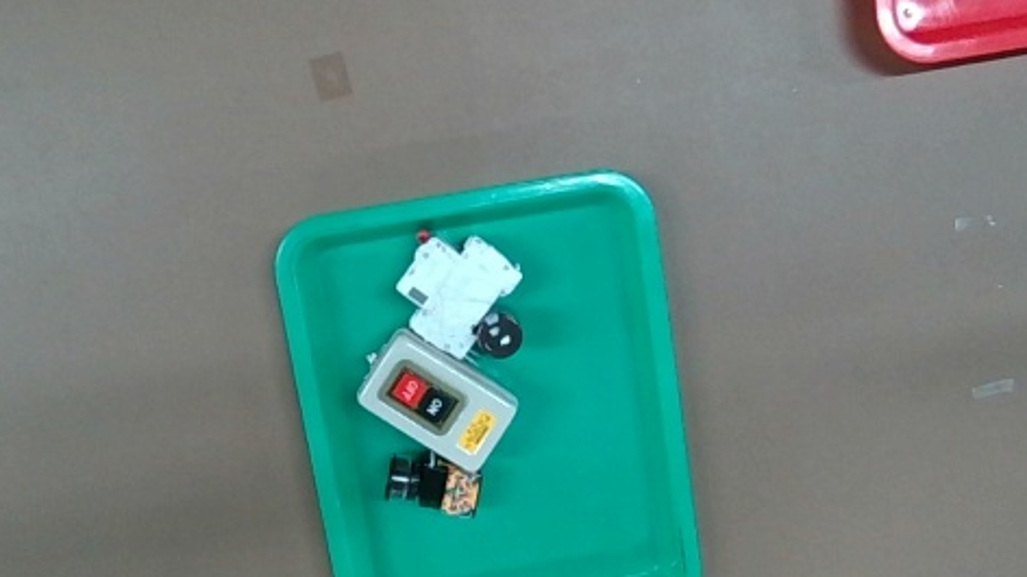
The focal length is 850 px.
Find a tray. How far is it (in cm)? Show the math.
Pixel: (577, 543)
Edge pixels: (310, 447), (677, 388)
Apparent span = sqrt((677 - 310)^2 + (447 - 388)^2) = 372 px
Real span: about 26.2 cm
Depth = focal length * real span / apparent span = 850 * 26.2 / 372 = 59.9 cm
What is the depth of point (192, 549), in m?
0.63
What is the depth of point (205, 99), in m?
0.59
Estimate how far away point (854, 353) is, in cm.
62.2
